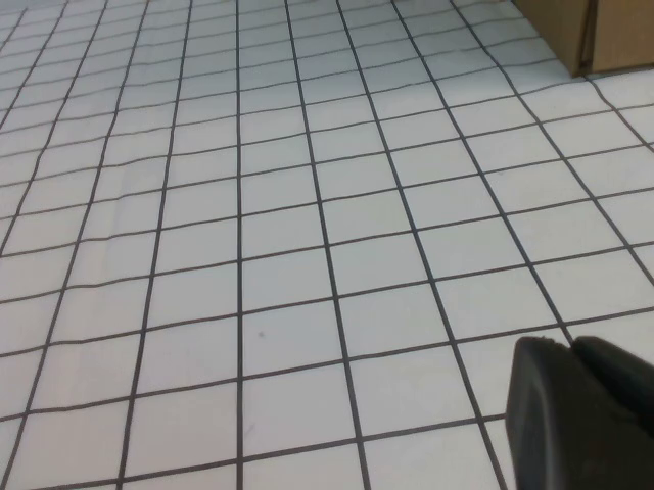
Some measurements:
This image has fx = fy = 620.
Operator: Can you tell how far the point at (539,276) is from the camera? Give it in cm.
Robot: 29.6
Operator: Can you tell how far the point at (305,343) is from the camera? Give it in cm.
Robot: 28.4
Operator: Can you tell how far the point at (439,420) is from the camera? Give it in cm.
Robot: 24.6
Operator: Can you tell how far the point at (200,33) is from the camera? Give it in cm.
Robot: 56.4
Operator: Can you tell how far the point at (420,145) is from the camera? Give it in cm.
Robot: 38.9
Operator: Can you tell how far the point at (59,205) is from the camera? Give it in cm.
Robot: 39.1
